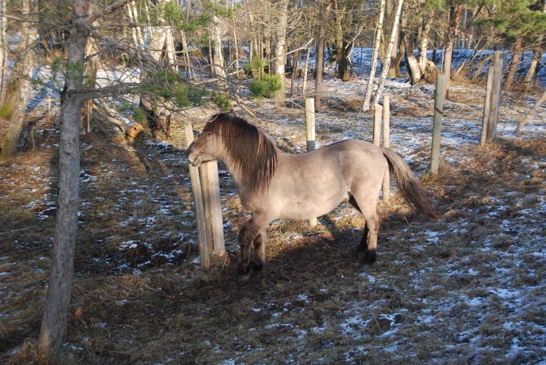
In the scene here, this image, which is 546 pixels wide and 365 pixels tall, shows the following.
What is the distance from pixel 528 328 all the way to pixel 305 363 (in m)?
1.83

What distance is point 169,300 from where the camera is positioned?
482 centimetres

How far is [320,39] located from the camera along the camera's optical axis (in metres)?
16.8

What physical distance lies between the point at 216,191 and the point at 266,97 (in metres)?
2.18

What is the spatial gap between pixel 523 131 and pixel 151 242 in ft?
31.0

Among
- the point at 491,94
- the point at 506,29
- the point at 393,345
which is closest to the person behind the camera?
the point at 393,345

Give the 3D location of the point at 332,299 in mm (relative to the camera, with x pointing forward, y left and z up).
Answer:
(4379, -673, -1310)

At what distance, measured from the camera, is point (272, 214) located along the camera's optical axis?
5.26m

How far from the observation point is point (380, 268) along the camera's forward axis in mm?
5152

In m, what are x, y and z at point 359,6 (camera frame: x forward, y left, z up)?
(18.62, -4.11, 8.39)

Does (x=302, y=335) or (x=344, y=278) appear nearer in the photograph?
(x=302, y=335)

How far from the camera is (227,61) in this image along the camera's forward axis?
29406 millimetres

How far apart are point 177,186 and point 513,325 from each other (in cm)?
785

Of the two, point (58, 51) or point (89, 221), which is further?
point (89, 221)

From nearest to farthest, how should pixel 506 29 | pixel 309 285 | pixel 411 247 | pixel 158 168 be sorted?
pixel 309 285
pixel 411 247
pixel 158 168
pixel 506 29

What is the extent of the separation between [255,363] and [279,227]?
3494 millimetres

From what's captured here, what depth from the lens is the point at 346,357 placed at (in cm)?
326

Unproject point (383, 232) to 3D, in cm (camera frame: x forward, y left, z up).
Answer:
(639, -181, -81)

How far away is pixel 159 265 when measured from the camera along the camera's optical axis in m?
5.82

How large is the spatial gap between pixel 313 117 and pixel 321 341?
392 centimetres

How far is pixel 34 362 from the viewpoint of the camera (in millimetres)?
3562

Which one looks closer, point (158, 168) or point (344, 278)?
point (344, 278)

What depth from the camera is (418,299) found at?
13.6 feet
